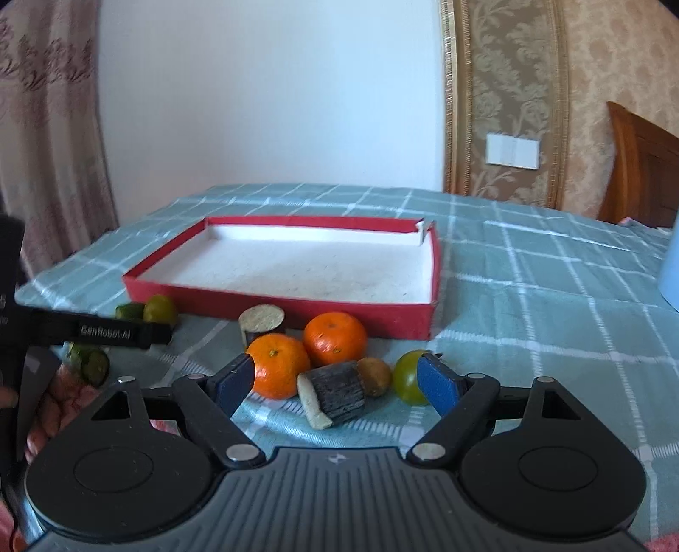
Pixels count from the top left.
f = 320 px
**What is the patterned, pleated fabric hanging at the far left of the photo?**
A curtain

**For the surface at [79, 337] and the surface at [172, 254], whose distance to the camera is larger?**
The surface at [172, 254]

**Estimate how far from the lens the white wall at [272, 94] is.**
About 82.3 centimetres

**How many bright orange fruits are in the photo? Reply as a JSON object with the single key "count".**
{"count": 2}

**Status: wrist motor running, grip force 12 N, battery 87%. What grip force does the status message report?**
12 N

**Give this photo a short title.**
Gripper facing produce and a shallow box

